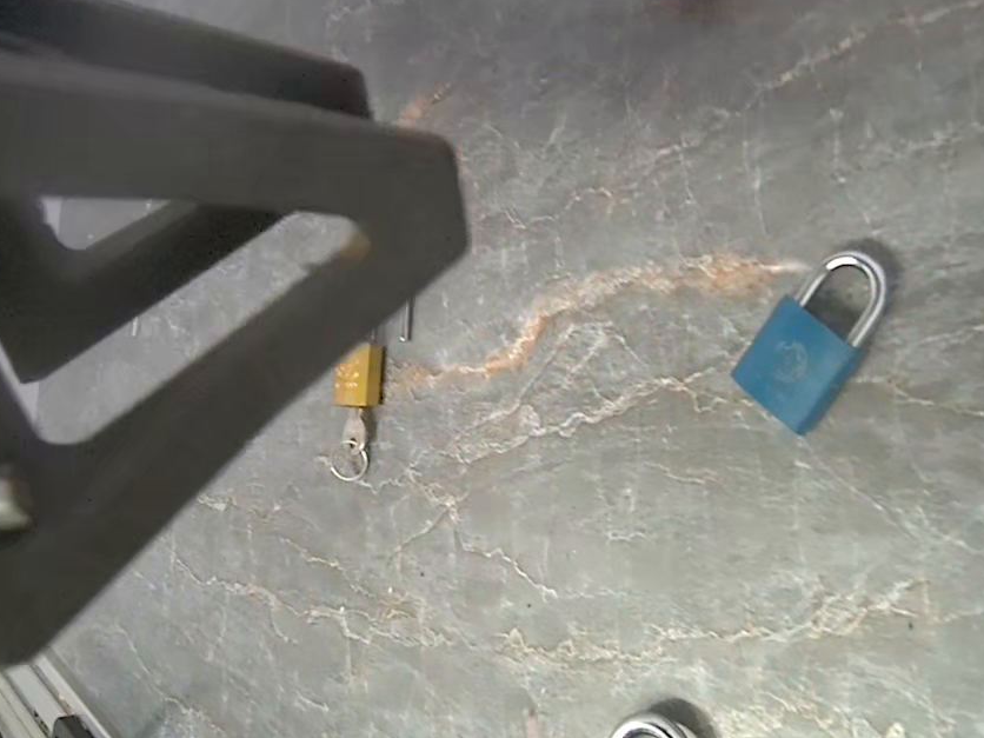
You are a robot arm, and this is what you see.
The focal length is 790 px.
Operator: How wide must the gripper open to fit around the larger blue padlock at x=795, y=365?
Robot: 0.024 meters
